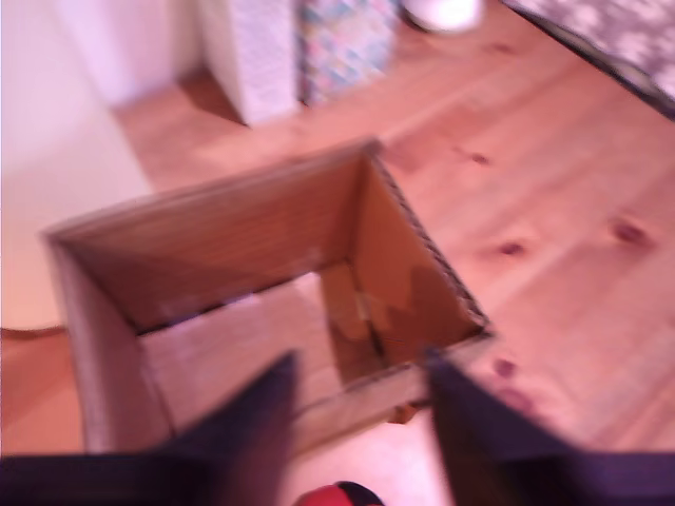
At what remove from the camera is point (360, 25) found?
1.439ft

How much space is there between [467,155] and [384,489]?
0.304 metres

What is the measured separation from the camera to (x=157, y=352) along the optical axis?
0.341 m

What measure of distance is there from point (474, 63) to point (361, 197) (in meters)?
0.308

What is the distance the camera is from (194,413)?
1.055 ft

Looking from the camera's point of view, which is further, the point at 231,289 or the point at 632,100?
the point at 632,100

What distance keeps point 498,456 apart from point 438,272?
16.4 cm

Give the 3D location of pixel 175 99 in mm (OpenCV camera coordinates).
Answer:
(-166, -159, 481)

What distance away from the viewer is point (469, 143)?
465 millimetres

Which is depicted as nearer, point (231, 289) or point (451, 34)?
point (231, 289)

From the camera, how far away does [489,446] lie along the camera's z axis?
0.268 feet

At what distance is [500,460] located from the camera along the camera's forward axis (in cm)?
7.7

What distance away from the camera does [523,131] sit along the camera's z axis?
47.6 cm

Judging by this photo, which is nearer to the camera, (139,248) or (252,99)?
(139,248)

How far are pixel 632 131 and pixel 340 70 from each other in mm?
300

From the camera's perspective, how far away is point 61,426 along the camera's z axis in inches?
12.73

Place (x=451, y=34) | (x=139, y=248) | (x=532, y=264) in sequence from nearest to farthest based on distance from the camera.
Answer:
(x=139, y=248) < (x=532, y=264) < (x=451, y=34)

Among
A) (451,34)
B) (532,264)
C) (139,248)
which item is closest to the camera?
(139,248)

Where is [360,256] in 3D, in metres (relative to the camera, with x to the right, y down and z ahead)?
(0.014, 0.000, 0.348)

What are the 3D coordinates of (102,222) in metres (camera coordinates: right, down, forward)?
(-0.119, -0.017, 0.240)

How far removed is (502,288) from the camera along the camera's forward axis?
0.386m

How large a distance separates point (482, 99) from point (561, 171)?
0.370 ft

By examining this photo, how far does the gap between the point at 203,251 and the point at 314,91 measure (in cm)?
24.4
